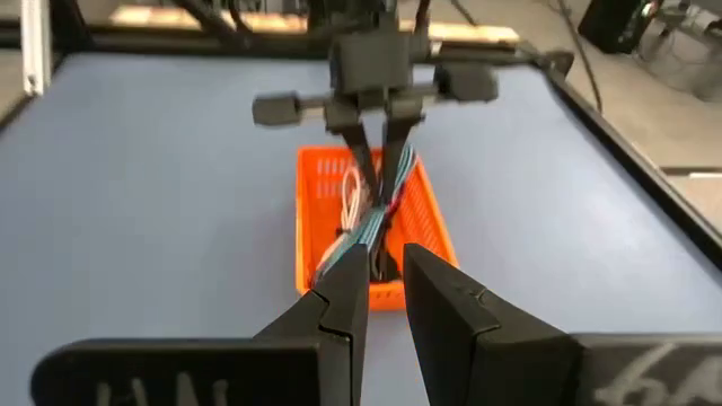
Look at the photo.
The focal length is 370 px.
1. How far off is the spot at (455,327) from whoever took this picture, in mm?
The z-distance from the camera to the spot at (455,327) is 67 mm.
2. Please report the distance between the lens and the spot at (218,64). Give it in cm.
The distance from the camera to the spot at (218,64) is 52.9 cm.
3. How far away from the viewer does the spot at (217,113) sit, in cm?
The depth of the spot at (217,113) is 44.8 cm.
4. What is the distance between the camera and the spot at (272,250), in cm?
The camera is separated from the spot at (272,250) by 31.9 cm.
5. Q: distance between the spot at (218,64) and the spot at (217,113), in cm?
The vector from the spot at (218,64) to the spot at (217,113) has a length of 12.4 cm.
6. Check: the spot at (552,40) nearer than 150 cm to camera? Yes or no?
No.
